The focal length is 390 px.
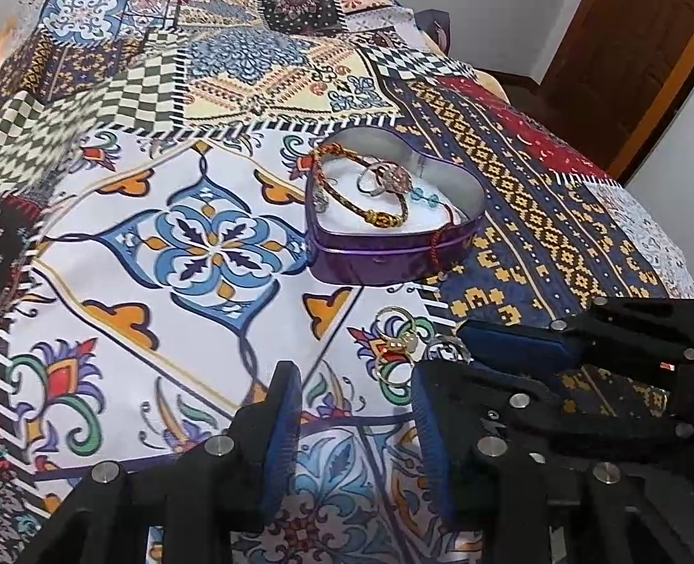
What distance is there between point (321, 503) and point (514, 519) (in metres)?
0.07

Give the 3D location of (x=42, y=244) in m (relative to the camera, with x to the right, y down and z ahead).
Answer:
(-0.140, -0.016, 0.138)

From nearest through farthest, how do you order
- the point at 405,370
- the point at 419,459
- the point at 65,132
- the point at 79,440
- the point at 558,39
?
the point at 79,440 < the point at 419,459 < the point at 405,370 < the point at 65,132 < the point at 558,39

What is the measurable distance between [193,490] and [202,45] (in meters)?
0.36

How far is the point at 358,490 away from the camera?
11.4 centimetres

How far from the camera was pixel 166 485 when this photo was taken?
6.8 cm

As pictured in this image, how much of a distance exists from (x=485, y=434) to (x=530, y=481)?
0.064ft

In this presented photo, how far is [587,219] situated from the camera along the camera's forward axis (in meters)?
0.25

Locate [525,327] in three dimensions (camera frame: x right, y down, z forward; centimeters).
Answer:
(7.8, 2.0, 15.7)

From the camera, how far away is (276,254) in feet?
0.64

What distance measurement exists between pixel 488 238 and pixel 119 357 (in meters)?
0.20

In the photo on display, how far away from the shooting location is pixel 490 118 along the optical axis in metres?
0.31

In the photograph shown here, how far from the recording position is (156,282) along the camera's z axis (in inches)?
6.12

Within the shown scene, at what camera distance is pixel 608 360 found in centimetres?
13.4

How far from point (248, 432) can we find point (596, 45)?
85.40 inches

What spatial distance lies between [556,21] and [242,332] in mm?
2321

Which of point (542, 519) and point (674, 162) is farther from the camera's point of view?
point (674, 162)

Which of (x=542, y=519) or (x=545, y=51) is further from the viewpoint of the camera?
(x=545, y=51)

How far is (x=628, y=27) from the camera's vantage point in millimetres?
1164

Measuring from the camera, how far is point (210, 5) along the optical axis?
55.0 centimetres

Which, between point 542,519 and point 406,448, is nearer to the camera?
point 542,519

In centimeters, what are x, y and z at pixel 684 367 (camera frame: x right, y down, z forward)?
(12.8, 3.3, 10.4)

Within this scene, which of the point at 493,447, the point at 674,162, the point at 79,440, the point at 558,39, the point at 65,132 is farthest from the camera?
the point at 558,39
